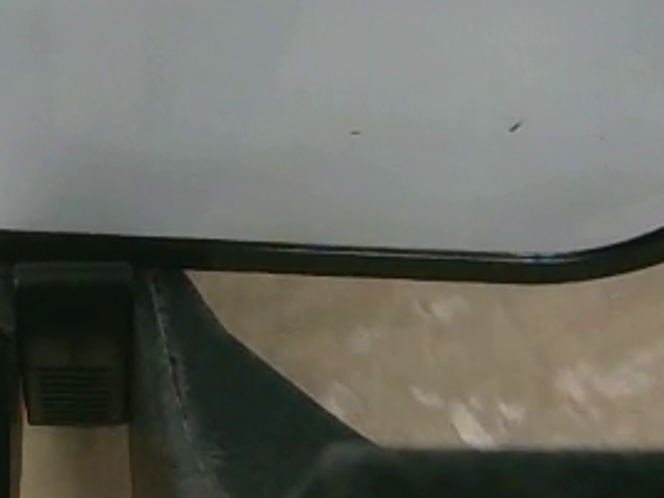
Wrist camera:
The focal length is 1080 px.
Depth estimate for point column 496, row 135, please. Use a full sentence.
Seen from the camera, point column 496, row 135 lies at a depth of 11.2 centimetres.
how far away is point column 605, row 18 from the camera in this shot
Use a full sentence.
Measured from the camera, point column 605, row 18 is 9.9 centimetres away.
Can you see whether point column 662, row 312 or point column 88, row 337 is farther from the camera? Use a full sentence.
Of point column 662, row 312 and point column 88, row 337, the one farther from the camera is point column 662, row 312.
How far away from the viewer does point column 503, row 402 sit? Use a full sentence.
The camera is separated from point column 503, row 402 by 16.3 centimetres.
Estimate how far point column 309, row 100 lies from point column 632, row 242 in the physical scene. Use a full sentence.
Measured in 3D, the distance from point column 632, row 242 to point column 309, row 100 is 4.7 centimetres.
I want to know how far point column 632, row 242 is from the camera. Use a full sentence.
Relative to the camera, point column 632, row 242 sits at a depth of 13.3 centimetres.
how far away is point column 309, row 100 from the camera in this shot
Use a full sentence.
The range from the camera to point column 309, row 100 is 10.5 centimetres.
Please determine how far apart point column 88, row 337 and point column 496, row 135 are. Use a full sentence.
The segment joining point column 88, row 337 and point column 496, row 135 has a length of 5.0 centimetres.
